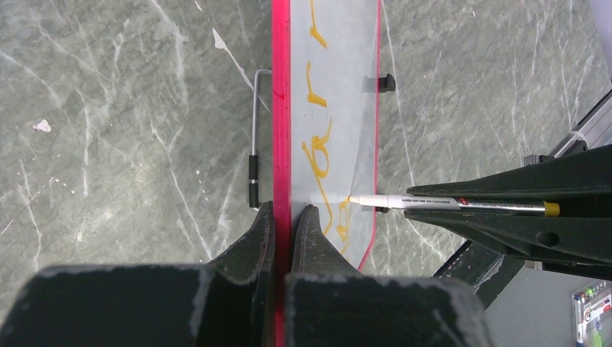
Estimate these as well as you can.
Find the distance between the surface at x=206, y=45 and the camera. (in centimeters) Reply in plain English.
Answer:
From the lens, the surface at x=206, y=45 is about 31.6 centimeters away.
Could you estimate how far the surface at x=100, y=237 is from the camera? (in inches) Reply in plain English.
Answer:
The distance between the lens and the surface at x=100, y=237 is 11.7 inches.
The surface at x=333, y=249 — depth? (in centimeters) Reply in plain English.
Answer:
Relative to the camera, the surface at x=333, y=249 sits at a depth of 9.3 centimeters.
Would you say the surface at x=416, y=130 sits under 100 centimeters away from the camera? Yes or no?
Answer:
Yes.
